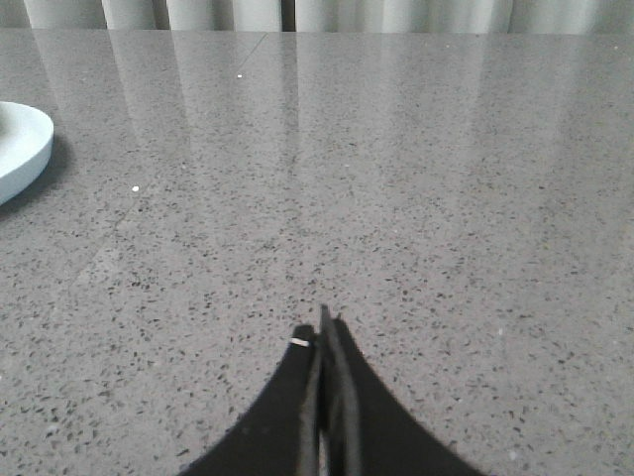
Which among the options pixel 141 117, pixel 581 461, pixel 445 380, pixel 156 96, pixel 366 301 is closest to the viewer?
pixel 581 461

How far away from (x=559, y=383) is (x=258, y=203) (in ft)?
0.570

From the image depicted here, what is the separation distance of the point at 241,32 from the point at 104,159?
39.5 cm

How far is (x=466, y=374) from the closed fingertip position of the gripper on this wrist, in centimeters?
8.4

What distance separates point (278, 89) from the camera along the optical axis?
45.4cm

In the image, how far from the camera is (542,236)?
250mm

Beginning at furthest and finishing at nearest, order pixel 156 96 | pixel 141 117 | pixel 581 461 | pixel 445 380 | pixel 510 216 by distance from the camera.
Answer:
pixel 156 96 → pixel 141 117 → pixel 510 216 → pixel 445 380 → pixel 581 461

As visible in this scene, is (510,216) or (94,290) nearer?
(94,290)

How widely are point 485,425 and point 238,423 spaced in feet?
0.378

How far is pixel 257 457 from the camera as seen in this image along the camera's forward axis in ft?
0.213

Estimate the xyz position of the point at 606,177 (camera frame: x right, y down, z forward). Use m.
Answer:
(0.180, -0.030, 0.303)

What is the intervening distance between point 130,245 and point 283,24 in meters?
0.506

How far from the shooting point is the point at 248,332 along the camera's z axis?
0.196 meters

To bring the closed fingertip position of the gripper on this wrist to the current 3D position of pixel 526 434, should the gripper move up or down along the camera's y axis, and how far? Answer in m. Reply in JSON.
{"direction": "down", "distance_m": 0.035}

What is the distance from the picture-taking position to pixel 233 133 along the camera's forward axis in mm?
369

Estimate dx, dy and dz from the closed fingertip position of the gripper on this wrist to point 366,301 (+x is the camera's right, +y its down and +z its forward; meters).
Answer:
(0.020, 0.001, 0.094)

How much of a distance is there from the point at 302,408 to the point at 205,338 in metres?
0.124

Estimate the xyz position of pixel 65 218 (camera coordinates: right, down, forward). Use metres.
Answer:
(-0.135, -0.004, 0.269)

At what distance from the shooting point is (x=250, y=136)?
36.3cm

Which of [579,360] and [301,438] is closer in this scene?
[301,438]

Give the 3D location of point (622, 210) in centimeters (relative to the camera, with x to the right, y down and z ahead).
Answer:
(16.9, -0.9, 27.0)

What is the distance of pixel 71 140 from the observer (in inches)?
14.15

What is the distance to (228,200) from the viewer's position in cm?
28.3

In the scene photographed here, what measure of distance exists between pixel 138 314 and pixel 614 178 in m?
0.283

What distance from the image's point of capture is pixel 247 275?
227 millimetres

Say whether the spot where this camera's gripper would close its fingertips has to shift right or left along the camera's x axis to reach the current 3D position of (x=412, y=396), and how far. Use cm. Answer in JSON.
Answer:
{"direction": "right", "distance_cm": 3.1}

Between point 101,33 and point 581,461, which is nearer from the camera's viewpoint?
point 581,461
